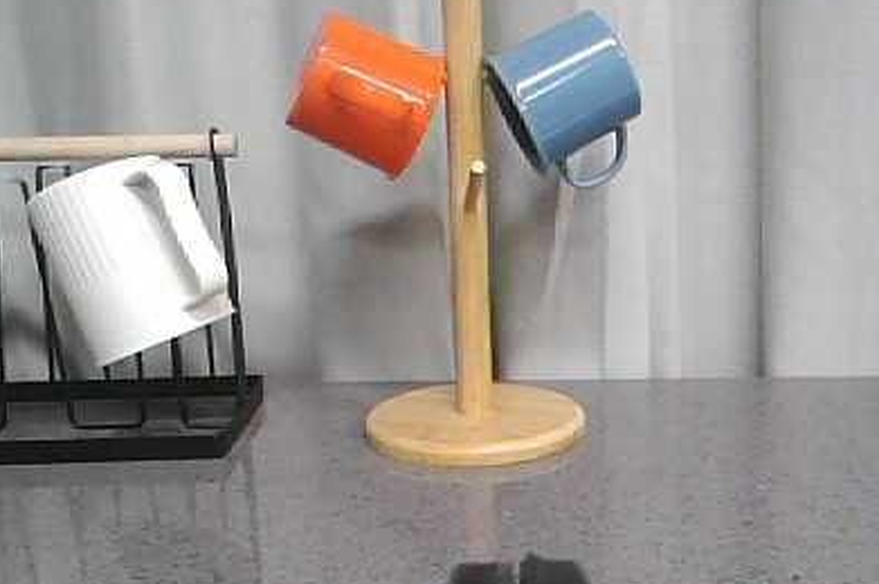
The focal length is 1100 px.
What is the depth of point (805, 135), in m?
0.728
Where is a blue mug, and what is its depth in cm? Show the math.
Location: (565, 88)
Edge pixels: (516, 136), (635, 76)
Span in the image = sqrt((635 - 516)^2 + (136 - 76)^2) = 133 px
True span ≈ 7.5 cm
Distance = focal length * true span / span in the image = 1100 * 7.5 / 133 = 62.0 cm
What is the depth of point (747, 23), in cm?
73.2
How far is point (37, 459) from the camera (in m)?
0.626
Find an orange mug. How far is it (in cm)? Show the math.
Location: (365, 95)
Edge pixels: (305, 69), (429, 122)
Span in the image = sqrt((429 - 305)^2 + (122 - 69)^2) = 135 px
True span ≈ 7.4 cm
Distance = focal length * true span / span in the image = 1100 * 7.4 / 135 = 60.3 cm
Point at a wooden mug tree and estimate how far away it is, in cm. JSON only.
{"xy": [468, 178], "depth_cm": 62.0}
